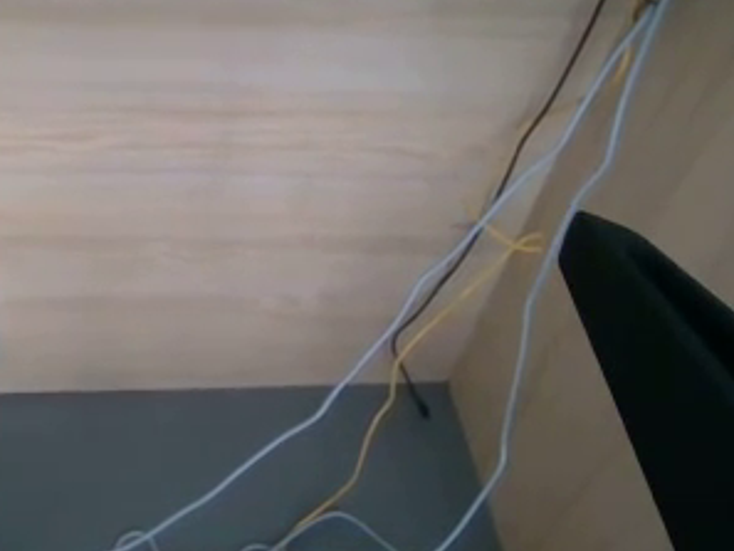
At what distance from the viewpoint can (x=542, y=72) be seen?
39.45 inches

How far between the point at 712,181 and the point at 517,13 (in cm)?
26.1

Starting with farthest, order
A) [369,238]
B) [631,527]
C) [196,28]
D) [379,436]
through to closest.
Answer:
[379,436] → [369,238] → [631,527] → [196,28]

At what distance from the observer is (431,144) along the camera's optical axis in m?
1.041

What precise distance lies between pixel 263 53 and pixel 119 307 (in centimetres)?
43.1

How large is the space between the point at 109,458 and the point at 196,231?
1.279 ft

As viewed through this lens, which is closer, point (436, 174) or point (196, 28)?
point (196, 28)

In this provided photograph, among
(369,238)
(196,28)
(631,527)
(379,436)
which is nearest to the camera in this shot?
(196,28)

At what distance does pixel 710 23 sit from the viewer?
2.853ft

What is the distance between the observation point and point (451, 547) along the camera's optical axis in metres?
1.234

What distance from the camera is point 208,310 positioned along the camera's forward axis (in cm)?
115.8

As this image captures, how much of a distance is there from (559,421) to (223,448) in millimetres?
475

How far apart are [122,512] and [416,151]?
0.640 metres

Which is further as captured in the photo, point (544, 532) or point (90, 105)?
point (544, 532)

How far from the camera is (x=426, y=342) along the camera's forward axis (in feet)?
4.310

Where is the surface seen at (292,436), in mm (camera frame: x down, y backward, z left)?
(251, -1279, 110)

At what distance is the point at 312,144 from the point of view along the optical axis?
992 millimetres

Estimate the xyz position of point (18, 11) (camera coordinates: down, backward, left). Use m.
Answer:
(-0.259, -0.766, 0.335)

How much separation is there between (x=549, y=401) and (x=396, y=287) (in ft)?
0.835

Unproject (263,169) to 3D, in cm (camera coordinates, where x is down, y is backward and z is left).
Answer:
(-12.5, -99.8, 12.1)

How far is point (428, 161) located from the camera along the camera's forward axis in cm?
106.1

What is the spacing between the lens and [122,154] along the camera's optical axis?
3.036 ft
